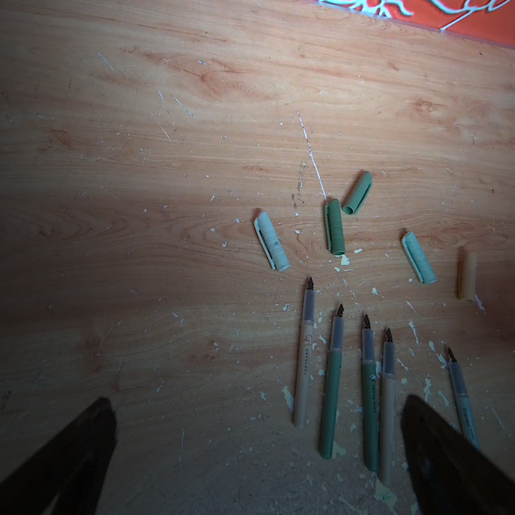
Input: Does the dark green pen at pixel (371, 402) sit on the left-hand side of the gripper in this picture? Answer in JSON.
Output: {"result": false}
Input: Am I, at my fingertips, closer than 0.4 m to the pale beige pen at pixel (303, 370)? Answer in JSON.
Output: {"result": true}
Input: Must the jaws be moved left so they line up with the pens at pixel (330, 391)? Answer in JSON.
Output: {"result": false}
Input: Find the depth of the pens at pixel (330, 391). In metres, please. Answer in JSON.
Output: {"result_m": 0.257}
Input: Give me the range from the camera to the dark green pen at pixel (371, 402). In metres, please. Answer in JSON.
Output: {"result_m": 0.262}
